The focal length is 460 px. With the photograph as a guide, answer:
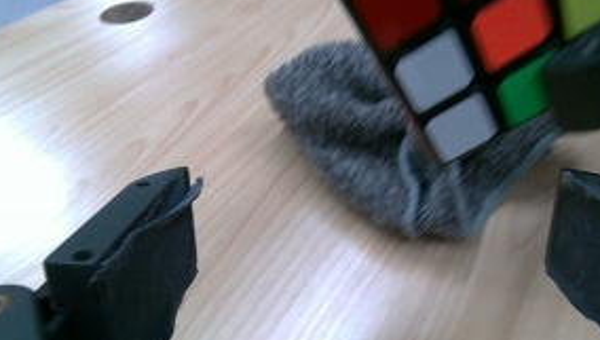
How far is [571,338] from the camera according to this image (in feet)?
0.57

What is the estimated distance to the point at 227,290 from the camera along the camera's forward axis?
0.673ft

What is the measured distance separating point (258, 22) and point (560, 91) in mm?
340

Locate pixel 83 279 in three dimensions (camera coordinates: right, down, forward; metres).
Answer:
(-0.031, 0.016, 0.067)

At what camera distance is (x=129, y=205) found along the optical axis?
83mm

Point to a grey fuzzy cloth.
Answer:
[375, 155]

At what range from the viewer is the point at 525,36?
9.9 centimetres

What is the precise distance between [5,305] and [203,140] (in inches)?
8.98

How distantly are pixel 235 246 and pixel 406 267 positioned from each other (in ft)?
0.27

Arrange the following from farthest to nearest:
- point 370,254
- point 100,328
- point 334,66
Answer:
point 334,66
point 370,254
point 100,328

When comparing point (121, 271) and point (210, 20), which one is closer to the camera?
point (121, 271)

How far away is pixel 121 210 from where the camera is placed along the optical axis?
82 millimetres

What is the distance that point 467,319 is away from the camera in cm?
18.4

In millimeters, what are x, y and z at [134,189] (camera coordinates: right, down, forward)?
(-32, 4, 90)

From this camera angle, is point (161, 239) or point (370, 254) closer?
point (161, 239)

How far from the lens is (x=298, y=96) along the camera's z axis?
0.788 ft

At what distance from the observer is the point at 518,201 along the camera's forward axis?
0.23 metres
